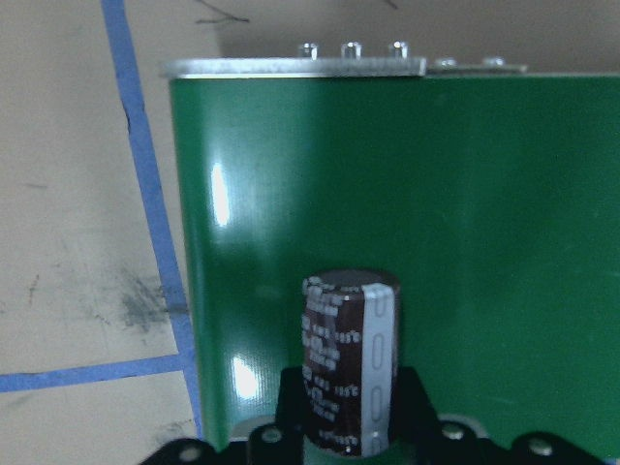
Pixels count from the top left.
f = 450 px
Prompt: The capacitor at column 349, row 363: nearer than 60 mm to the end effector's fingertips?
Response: yes

